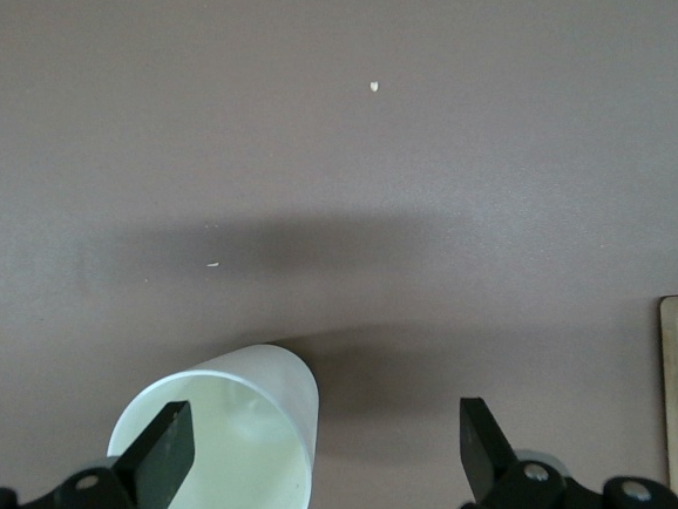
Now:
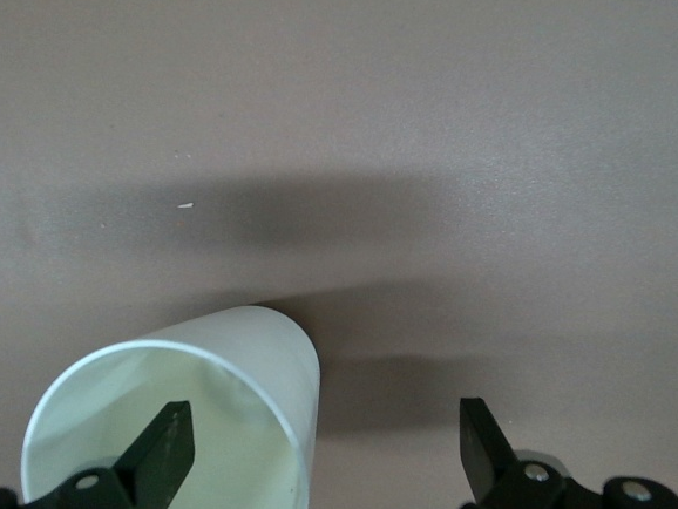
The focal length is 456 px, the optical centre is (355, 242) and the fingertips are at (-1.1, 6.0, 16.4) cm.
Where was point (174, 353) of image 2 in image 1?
[204, 380]
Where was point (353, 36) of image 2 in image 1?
[345, 135]
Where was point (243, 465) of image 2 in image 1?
[259, 470]
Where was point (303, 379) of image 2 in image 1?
[305, 395]
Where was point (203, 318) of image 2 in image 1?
[226, 355]
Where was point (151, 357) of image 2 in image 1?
[189, 386]
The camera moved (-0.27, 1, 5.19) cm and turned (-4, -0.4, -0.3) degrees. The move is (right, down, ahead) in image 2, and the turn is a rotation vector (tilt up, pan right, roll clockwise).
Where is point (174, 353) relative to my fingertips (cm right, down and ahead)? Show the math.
Match in image 1: (204, 380)
Lens distortion: small
Corrected for the turn = (204, 380) rotated by (4, 0.4, 0.3) degrees = (210, 345)
Parallax in x = 210 - 174 = 36 px
Pixels from centre = 210 - 355 = -145 px
Depth = (focal length * move right - pixels from centre * move ahead) / parallax = (456 * (-0.27) - (-145) * 5.19) / 36 = (-123.12 - (-752.55)) / 36 = 629.43 / 36 = 17.5 cm
Right of the camera = (x - centre x) * depth / focal length = (174 - 355) * 17.5 / 456 = -6.9 cm
Down from the camera = (y - centre y) * depth / focal length = (353 - 242) * 17.5 / 456 = 4.3 cm
From the fingertips = (right, down, depth) - fingertips = (-6.9, 4.3, 17.5) - (-1.1, 6.0, 16.4) = (-5.8, -1.7, 1.1) cm
Would closing now pinch that exact spot? no
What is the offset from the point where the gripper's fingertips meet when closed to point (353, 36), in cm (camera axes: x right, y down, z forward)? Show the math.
Match in image 1: (345, 135)
Lens distortion: small
Corrected for the turn = (345, 135) rotated by (4, 0.4, 0.3) degrees = (349, 101)
Parallax in y = 101 - 36 = 65 px
Pixels from centre = 101 - 242 = -141 px
Depth = (focal length * move down - pixels from centre * move ahead) / parallax = (456 * 1 - (-141) * 5.19) / 65 = (456 - (-731.79)) / 65 = 1187.79 / 65 = 18.3 cm
Right of the camera = (x - centre x) * depth / focal length = (353 - 355) * 18.3 / 456 = -0.1 cm
Down from the camera = (y - centre y) * depth / focal length = (36 - 242) * 18.3 / 456 = -8.3 cm
From the fingertips = (right, down, depth) - fingertips = (-0.1, -8.3, 18.3) - (-1.1, 6.0, 16.4) = (1.0, -14.3, 1.9) cm
Would closing now pinch that exact spot? no
